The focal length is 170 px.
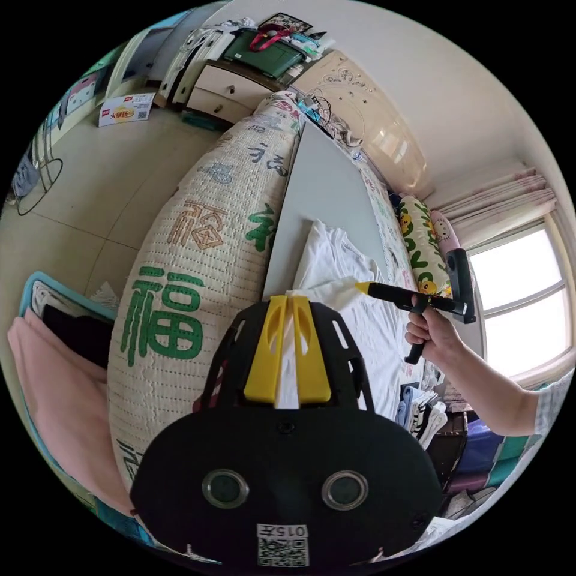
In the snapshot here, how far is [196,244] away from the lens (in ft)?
0.735

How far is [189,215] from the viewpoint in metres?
0.232

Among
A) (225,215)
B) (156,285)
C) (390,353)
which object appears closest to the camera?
(156,285)

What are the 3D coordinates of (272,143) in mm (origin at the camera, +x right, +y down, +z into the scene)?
(-59, -495, 422)

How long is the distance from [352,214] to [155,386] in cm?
72.0

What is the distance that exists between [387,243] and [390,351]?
0.664 metres

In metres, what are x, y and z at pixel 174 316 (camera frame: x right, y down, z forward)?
(-0.143, 0.028, 0.178)

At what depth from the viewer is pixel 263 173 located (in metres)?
0.356

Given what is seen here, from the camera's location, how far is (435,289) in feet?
3.716

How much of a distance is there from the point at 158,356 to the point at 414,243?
1863mm

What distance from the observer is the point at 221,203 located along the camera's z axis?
269 mm

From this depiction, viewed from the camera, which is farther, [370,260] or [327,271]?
[370,260]

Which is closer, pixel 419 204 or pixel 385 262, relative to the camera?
pixel 385 262

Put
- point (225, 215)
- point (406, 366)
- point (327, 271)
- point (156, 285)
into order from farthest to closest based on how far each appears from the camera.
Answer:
point (406, 366) > point (327, 271) > point (225, 215) > point (156, 285)

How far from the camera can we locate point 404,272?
0.936 meters

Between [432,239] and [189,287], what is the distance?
1993 millimetres

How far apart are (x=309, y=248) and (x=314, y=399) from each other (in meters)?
0.299

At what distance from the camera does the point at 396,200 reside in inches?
61.58

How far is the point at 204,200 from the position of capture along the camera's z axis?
25.3 cm

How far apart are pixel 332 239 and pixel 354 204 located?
0.383 metres

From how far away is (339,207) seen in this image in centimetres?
51.9

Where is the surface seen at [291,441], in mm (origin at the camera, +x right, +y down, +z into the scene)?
(1, 47, 41)

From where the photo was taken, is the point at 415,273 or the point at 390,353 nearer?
the point at 390,353
